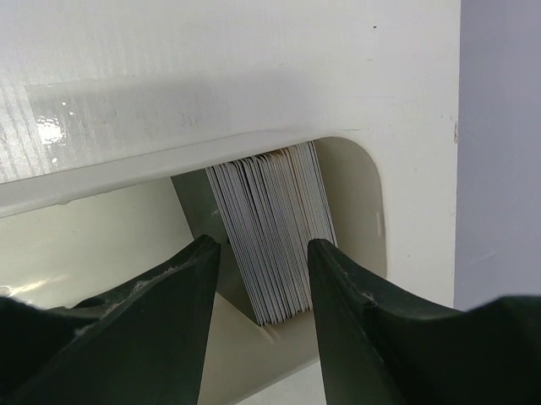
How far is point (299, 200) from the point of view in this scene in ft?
0.513

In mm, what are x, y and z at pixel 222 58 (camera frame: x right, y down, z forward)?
(-25, -78, 183)

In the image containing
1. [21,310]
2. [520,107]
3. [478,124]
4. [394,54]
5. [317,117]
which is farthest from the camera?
[478,124]

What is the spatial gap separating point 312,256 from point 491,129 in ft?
0.798

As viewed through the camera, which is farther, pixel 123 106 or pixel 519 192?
pixel 519 192

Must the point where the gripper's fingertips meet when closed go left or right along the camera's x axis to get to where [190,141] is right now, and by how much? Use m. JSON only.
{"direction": "left", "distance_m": 0.040}

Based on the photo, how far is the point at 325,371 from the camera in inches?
4.31

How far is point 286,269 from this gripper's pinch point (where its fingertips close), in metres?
0.020

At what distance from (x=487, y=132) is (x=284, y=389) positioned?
273 millimetres

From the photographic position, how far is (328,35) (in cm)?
21.1

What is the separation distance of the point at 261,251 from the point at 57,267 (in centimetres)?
10.3

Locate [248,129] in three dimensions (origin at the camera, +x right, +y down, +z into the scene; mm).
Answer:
(-12, -42, 197)

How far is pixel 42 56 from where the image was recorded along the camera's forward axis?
0.147 m

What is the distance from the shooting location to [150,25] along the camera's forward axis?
0.164m

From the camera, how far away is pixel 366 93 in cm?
23.3

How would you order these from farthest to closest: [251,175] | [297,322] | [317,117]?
[317,117] > [297,322] > [251,175]

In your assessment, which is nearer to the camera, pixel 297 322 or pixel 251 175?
pixel 251 175

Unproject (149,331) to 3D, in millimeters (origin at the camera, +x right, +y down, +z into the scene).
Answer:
(-22, 25, 62)

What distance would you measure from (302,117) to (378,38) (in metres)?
0.083

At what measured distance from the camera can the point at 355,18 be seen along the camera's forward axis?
0.716ft

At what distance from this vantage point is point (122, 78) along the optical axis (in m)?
0.162

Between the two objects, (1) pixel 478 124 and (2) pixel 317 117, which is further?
(1) pixel 478 124

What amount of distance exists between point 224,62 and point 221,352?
150 mm

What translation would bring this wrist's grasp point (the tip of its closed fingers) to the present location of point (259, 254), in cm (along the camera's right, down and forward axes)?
(-0.1, 0.6, 0.2)

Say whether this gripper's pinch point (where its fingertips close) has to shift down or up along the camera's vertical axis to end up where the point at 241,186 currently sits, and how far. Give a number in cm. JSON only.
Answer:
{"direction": "up", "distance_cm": 2.4}

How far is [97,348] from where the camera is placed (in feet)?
0.161

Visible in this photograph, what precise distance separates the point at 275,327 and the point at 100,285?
95 millimetres
